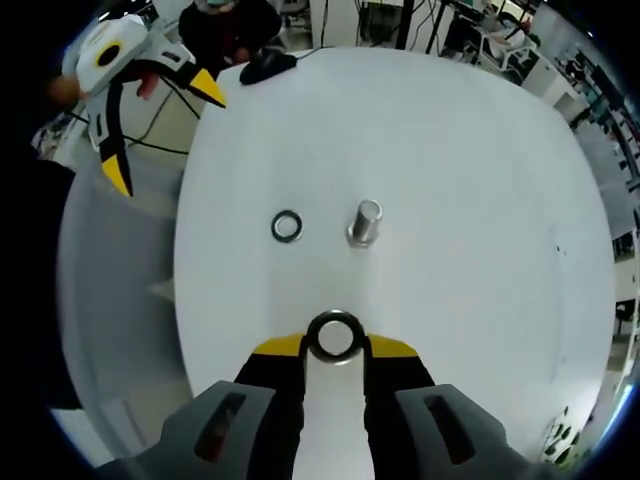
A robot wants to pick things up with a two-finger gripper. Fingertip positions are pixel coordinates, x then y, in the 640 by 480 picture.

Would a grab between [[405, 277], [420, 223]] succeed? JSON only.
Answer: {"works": false, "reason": "misses"}

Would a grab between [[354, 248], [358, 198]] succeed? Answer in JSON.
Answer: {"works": true}

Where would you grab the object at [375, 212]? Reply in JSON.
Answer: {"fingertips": [[352, 249], [374, 199]]}

